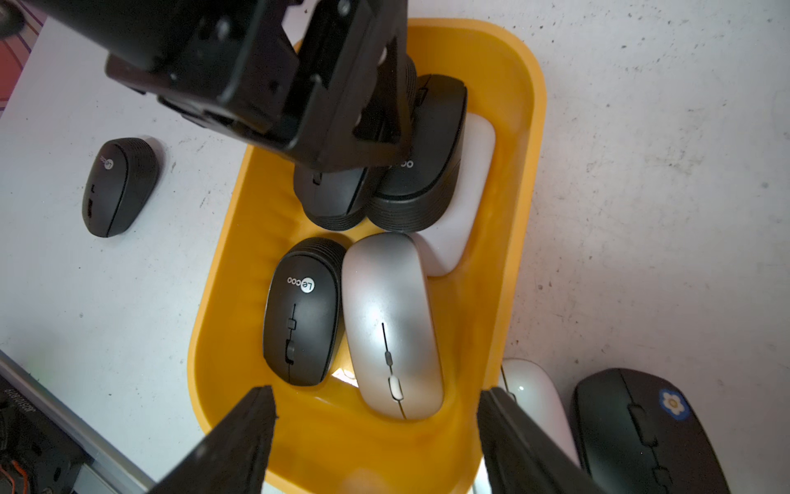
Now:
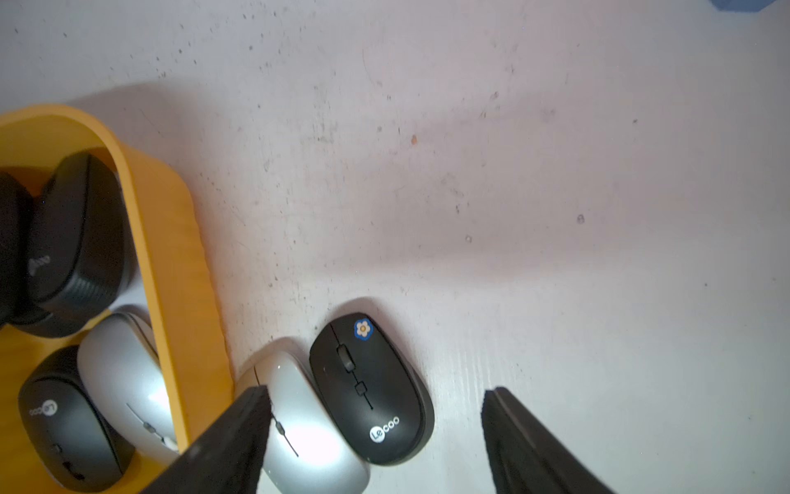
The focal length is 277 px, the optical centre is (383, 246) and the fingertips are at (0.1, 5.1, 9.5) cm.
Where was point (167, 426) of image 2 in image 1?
[407, 368]
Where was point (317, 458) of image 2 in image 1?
out of view
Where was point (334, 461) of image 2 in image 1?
out of view
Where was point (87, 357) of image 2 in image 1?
[359, 258]
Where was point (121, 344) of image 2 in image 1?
[400, 263]
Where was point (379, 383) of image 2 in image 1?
[689, 485]
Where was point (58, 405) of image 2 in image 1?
[314, 287]
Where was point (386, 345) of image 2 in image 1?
[705, 444]
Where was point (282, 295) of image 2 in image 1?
[550, 305]
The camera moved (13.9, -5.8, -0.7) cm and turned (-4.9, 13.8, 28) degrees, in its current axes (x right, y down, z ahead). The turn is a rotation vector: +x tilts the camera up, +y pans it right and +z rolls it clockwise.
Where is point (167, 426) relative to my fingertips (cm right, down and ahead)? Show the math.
Match in image 1: (407, 368)
Lens distortion: small
Without the rotation = (407, 368) rotated by (4.9, -13.8, -28) degrees = (390, 331)
Disparity in x = 390 - 167 = 223 px
Pixels from centre = 390 - 383 = 7 px
Depth = (focal length * move right - pixels from centre * move ahead) / disparity = (277 * 13.9 - 7 * (-0.7)) / 223 = (3850.3 - (-4.9)) / 223 = 3855.2 / 223 = 17.3 cm
Right of the camera: about -13.5 cm
Down from the camera: about 10.5 cm
Offset = (right, down, depth) - fingertips = (-13.5, 10.5, 17.3) - (0.1, 5.1, 9.5) = (-13.6, 5.4, 7.8) cm
Between the fingers? no
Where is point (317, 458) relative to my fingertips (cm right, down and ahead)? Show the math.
Match in image 1: out of view, so can't triangulate
Depth by eye: about 17.9 cm
Right of the camera: about -4.2 cm
Down from the camera: about 12.8 cm
Offset = (right, down, depth) - fingertips = (-4.2, 12.8, 17.9) - (0.1, 5.1, 9.5) = (-4.3, 7.7, 8.4) cm
Between the fingers? no
